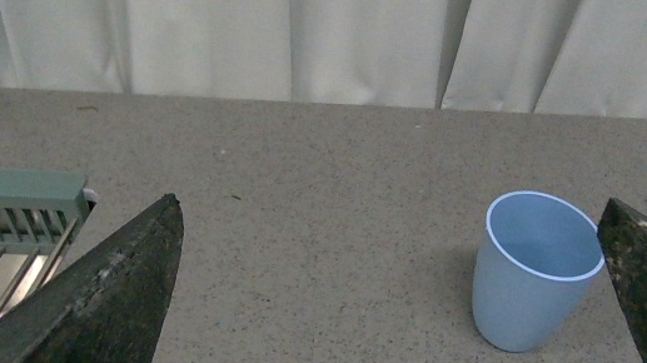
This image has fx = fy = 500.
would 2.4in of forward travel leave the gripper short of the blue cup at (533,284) yes
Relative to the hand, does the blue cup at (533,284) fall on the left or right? right
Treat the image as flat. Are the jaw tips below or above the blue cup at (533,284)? above
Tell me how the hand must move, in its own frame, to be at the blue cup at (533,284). 4.5in to the right; 7.1in down; 5.8in forward
